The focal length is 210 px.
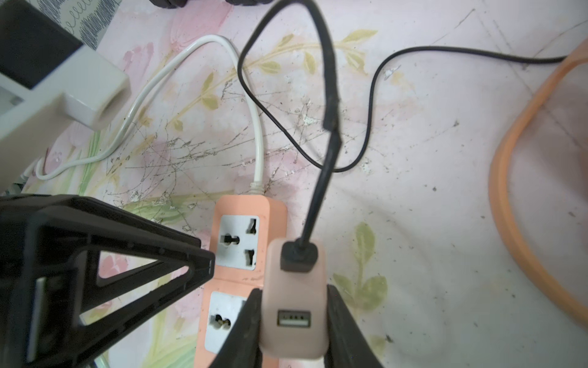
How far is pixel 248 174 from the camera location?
19.5 centimetres

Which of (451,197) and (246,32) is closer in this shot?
(451,197)

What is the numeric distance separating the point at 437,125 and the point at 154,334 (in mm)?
292

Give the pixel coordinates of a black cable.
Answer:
(369, 127)

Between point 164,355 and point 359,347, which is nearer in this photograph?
point 359,347

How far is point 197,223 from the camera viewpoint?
20.5 cm

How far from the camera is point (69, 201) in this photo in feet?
0.39

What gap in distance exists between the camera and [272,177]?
18.4 cm

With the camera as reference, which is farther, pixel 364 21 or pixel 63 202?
pixel 364 21

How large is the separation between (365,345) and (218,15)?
341mm

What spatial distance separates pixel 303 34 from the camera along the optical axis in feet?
0.68

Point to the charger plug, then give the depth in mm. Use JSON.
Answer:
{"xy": [294, 338], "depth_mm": 73}

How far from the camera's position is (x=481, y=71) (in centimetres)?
14.2

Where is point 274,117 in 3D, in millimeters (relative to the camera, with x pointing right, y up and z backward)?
(-16, 55, -198)

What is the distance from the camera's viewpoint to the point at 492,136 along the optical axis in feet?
0.43

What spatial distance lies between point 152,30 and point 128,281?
35.4 centimetres

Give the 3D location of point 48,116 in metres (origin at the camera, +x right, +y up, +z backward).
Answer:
(-0.109, 0.026, -0.092)

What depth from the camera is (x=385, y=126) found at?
158 millimetres

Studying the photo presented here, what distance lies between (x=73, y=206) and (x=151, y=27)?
33.5cm
